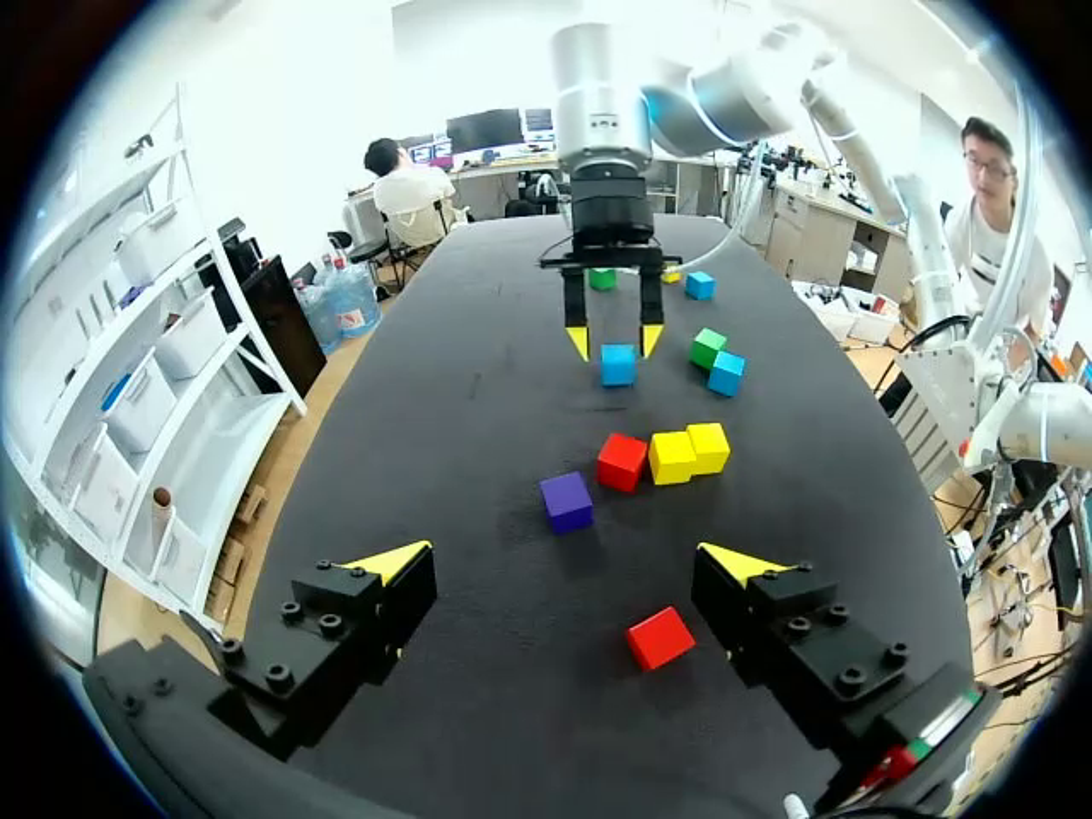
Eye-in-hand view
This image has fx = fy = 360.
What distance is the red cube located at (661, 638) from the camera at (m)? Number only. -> 0.175
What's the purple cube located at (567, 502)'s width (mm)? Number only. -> 32
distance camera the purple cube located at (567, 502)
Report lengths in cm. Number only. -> 24.4
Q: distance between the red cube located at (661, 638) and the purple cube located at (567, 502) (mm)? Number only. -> 112
